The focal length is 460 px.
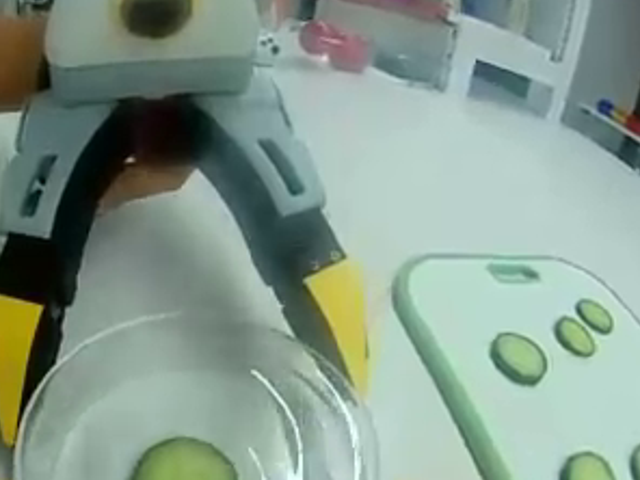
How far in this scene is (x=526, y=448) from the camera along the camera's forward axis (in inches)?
6.33

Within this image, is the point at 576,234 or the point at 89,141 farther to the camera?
the point at 576,234

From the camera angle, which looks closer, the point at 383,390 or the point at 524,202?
the point at 383,390

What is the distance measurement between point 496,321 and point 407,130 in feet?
1.09

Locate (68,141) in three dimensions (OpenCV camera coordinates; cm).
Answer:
(-8.8, -3.7, 14.2)

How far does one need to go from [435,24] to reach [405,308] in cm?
79.2

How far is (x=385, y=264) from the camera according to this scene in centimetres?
26.0

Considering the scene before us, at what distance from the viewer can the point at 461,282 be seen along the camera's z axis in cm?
25.5

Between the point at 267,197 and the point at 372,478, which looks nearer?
the point at 372,478

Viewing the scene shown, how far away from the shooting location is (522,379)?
7.60 inches

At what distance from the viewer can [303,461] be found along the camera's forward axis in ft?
0.42

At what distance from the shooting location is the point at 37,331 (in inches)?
4.52

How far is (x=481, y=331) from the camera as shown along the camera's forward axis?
21.9 cm

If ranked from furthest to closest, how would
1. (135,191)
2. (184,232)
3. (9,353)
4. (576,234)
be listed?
(576,234) → (184,232) → (135,191) → (9,353)

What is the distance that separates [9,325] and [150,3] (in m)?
0.11

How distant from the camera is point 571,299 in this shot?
27.3cm

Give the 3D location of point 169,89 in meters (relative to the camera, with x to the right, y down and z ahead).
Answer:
(-0.053, -0.056, 0.156)

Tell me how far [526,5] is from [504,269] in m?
0.94

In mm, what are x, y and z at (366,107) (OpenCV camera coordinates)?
(66, -171, 578)

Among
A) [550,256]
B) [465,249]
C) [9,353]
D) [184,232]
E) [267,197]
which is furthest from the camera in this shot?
[550,256]

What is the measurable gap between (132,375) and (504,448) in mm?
146

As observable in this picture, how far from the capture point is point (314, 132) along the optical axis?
0.43 meters
